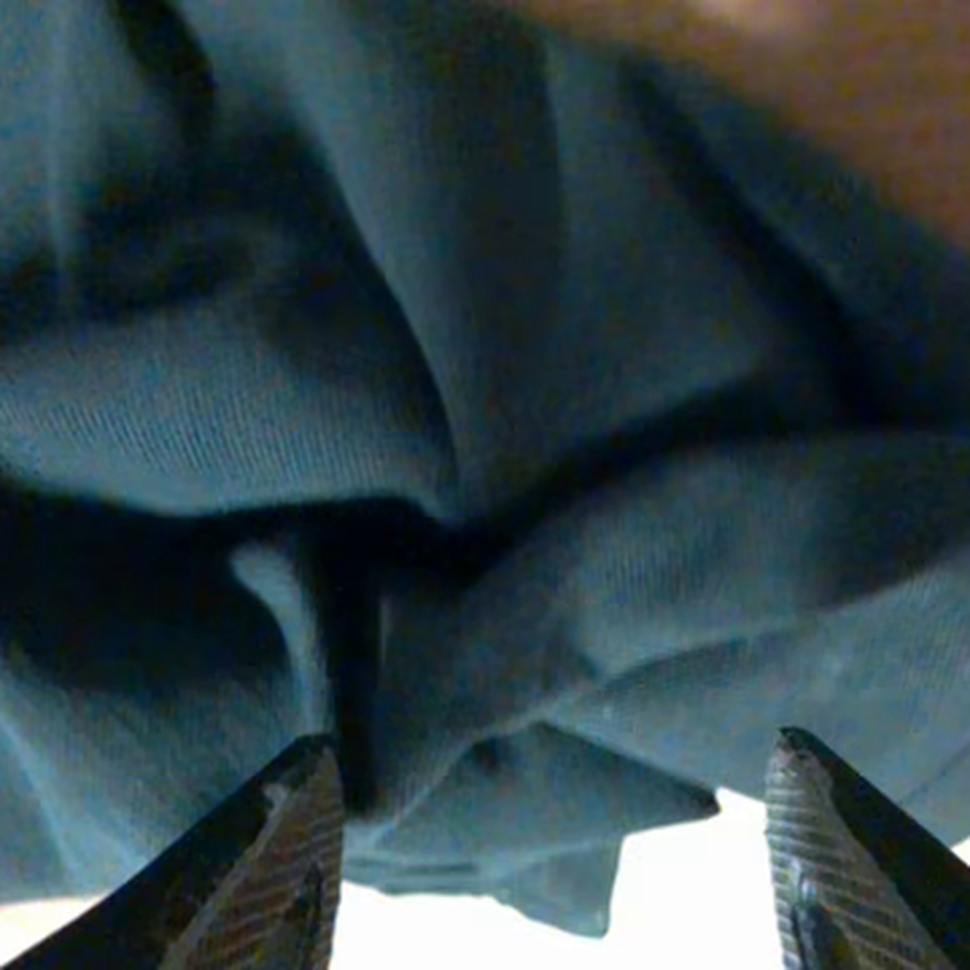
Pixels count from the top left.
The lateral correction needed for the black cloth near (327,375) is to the left.
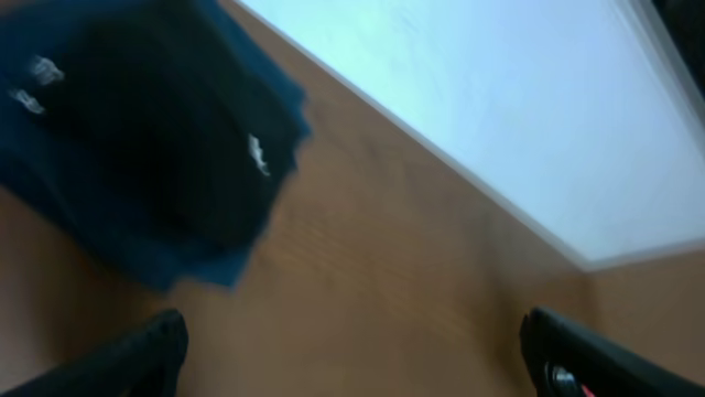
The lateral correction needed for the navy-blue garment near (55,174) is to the left.
